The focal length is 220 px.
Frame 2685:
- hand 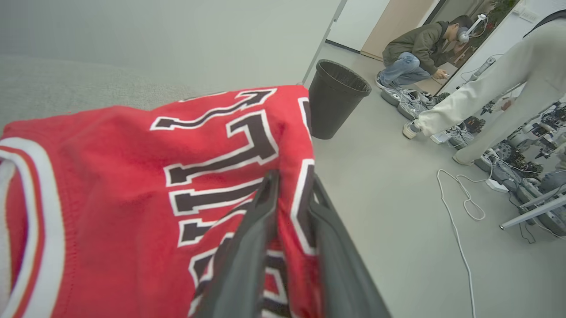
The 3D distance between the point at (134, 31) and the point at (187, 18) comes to 5.5 inches.
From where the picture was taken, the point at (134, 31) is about 21.7 inches away.
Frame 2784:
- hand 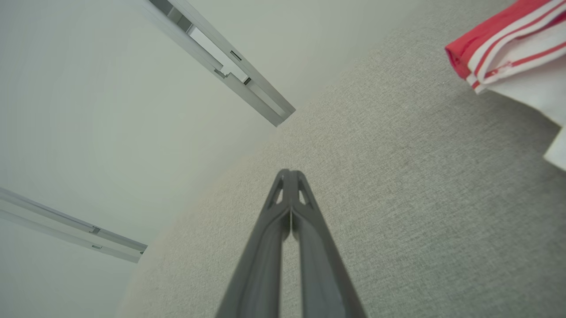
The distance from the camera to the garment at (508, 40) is 4.7 inches.
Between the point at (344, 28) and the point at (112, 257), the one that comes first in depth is the point at (344, 28).
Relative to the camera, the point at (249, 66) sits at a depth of 24.8 inches.
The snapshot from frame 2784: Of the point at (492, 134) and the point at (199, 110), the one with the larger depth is the point at (199, 110).
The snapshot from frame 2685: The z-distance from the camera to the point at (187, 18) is 23.2 inches.
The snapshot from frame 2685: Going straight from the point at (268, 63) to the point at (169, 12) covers 14.4 inches.
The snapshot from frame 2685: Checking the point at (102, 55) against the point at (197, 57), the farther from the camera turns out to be the point at (197, 57).
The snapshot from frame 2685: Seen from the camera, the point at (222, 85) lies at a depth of 31.5 inches.
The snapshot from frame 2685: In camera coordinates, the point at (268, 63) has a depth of 32.6 inches.
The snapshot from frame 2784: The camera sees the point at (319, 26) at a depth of 22.8 inches.
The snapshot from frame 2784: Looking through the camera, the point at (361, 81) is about 11.9 inches away.
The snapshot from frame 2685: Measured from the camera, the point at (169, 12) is 21.9 inches away.
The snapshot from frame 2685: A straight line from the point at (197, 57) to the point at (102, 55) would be 9.7 inches long.
